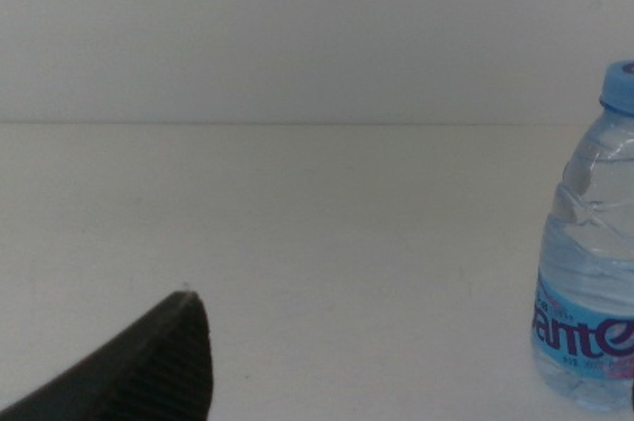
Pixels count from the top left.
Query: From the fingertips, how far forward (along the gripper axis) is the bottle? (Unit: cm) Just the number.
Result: 16.6
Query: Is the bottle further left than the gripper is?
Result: nope
